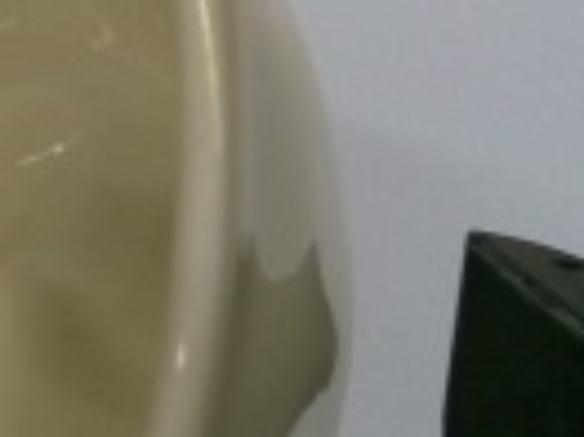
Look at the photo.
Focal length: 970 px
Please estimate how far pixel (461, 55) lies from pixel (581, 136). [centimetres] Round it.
Somewhere around 4 centimetres.
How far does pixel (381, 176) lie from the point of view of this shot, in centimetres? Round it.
Estimated at 25 centimetres.
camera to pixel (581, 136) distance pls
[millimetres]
It's roughly 273 millimetres from the lens.
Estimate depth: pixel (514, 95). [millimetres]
Estimated at 277 millimetres.
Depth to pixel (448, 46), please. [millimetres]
The depth is 285 millimetres.
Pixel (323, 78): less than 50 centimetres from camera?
yes
